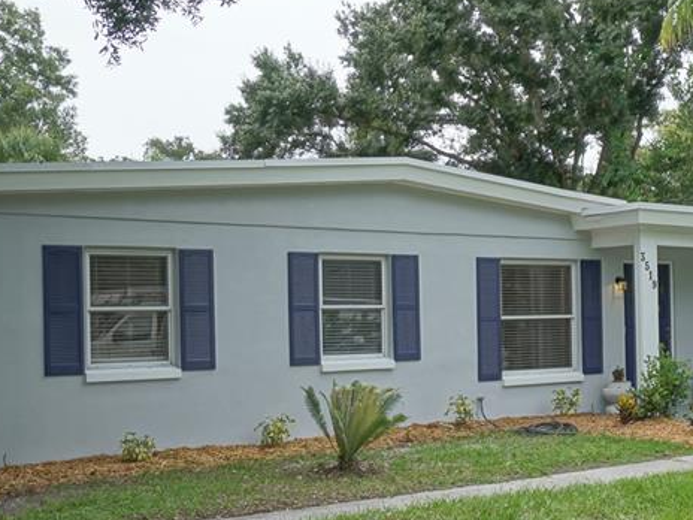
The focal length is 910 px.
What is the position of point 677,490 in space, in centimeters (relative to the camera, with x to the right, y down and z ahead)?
(250, 175, 654)

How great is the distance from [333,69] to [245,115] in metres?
2.47

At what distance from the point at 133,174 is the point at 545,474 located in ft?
16.7

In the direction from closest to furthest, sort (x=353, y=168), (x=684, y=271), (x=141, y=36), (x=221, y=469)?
(x=141, y=36)
(x=221, y=469)
(x=353, y=168)
(x=684, y=271)

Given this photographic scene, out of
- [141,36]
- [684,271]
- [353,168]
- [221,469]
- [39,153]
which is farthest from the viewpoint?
[39,153]

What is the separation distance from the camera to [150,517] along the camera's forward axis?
6.91 m

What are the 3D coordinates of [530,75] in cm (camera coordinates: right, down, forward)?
(453, -452, 2225)

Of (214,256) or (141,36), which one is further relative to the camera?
(214,256)

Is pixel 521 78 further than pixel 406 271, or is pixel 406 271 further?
pixel 521 78

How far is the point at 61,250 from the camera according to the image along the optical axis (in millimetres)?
9700

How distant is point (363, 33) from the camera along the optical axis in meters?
23.2

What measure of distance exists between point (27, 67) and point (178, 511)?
2568cm

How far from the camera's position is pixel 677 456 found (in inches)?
339

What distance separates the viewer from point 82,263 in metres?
9.82

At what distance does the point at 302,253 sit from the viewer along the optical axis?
1078 cm

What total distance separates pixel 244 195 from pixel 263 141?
43.0ft

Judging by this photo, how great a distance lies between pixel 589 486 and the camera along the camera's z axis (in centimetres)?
697

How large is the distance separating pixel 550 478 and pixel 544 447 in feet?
5.23

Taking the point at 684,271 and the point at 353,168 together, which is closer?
the point at 353,168

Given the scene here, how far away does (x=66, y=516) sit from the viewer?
7131 mm

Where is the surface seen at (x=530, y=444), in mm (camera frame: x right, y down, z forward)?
(1968, 1979, 9508)

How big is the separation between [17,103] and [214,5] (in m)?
22.5

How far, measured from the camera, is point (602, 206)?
1202 centimetres
